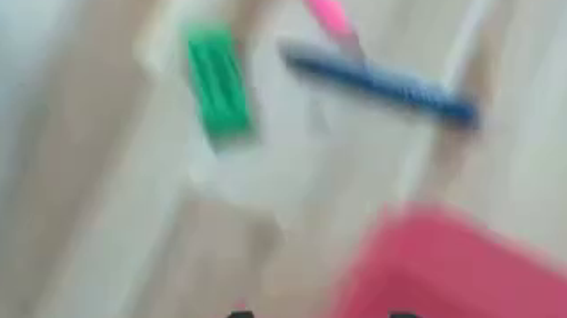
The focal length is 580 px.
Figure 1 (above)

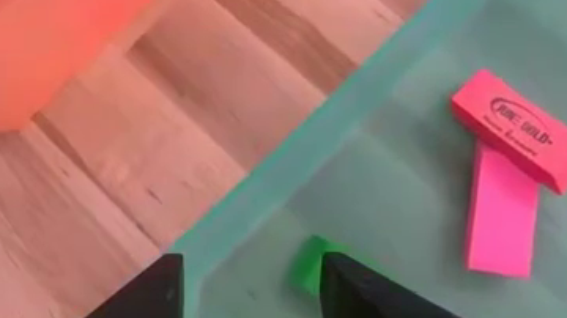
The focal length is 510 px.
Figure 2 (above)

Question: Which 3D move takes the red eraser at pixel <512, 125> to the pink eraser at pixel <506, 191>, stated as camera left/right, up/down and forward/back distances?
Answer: Left 1 mm, down 24 mm, forward 2 mm.

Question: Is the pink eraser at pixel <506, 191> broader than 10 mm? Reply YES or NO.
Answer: YES.

